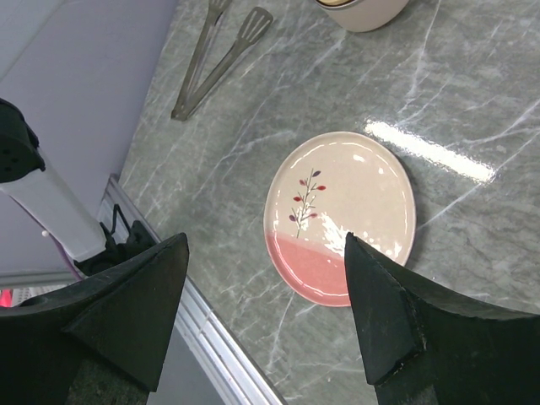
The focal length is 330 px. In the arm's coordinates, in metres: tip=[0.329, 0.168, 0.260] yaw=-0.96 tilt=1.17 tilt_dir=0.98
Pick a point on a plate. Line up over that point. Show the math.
Plate: at (342, 183)
Where the gripper would land: (435, 247)
Gap right in the image ~ -0.098 m
Gap up in the image ~ 0.077 m
Image right, in the arm's axes = (cos(yaw), sin(yaw)) = (cos(-0.96), sin(-0.96)) = (0.574, -0.819)
Image up, in the arm's axes = (-sin(yaw), cos(yaw)) = (0.819, 0.574)
Move = gap right * image right + gap up * image up = -0.098 * (0.574, -0.819) + 0.077 * (0.819, 0.574) = (0.007, 0.124) m
New position = tip + move = (0.329, 0.168) + (0.007, 0.124) = (0.336, 0.292) m
Length of the move = sqrt(0.007**2 + 0.124**2) = 0.124 m
Already lined up (within 0.02 m)? 0.124 >= 0.02, so no
